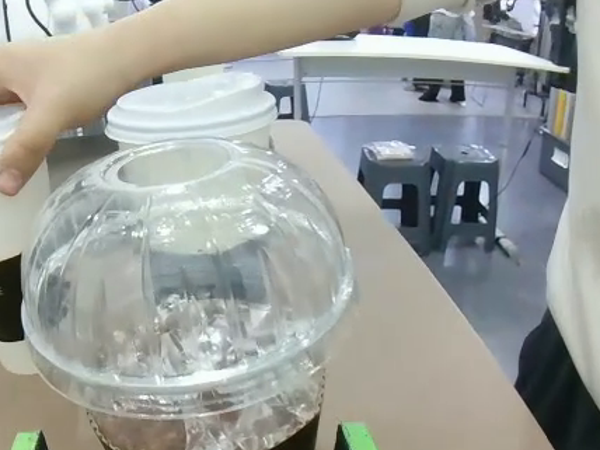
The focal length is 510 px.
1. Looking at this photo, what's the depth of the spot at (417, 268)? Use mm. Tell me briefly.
The estimated depth of the spot at (417, 268) from the camera is 420 mm.
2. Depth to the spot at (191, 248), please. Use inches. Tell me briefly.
In this image, the depth of the spot at (191, 248) is roughly 4 in.
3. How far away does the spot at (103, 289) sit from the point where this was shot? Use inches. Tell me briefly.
The spot at (103, 289) has a depth from the camera of 4 in.
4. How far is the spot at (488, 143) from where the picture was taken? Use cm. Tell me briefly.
The spot at (488, 143) sits 380 cm from the camera.
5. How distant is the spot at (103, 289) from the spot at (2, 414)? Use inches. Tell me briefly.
The Euclidean distance from the spot at (2, 414) to the spot at (103, 289) measures 9 in.
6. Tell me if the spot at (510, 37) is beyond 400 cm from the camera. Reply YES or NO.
YES
